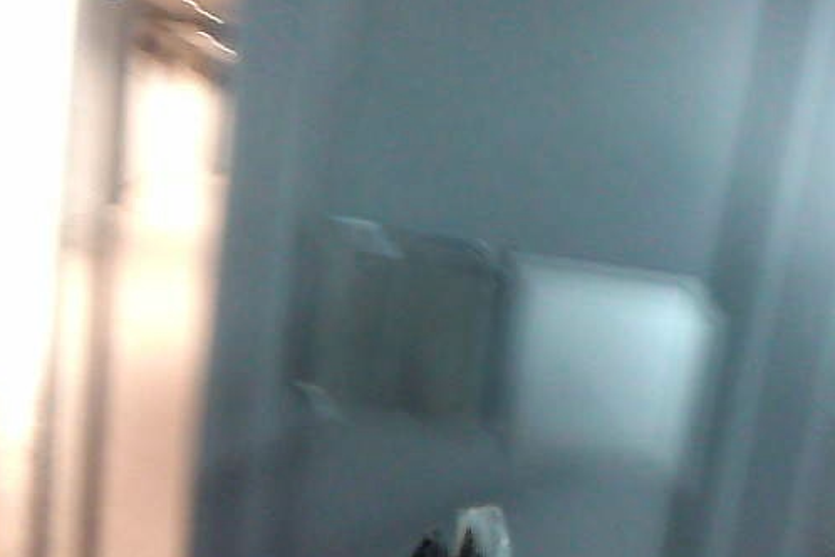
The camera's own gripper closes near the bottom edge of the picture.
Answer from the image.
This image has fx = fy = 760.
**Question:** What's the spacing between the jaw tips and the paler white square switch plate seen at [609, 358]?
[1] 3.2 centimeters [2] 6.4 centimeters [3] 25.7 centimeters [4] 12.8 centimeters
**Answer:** 3

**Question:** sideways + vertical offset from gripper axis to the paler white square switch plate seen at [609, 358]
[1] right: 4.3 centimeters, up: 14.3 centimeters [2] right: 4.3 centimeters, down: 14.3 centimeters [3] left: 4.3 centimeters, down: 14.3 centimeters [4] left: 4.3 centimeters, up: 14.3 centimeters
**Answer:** 2

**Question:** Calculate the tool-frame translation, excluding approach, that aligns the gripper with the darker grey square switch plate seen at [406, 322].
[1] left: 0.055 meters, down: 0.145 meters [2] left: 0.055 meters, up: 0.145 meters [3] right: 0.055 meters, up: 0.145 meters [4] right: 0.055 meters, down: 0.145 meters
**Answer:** 1

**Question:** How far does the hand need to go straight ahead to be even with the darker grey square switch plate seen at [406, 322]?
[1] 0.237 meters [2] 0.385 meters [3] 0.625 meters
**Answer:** 1

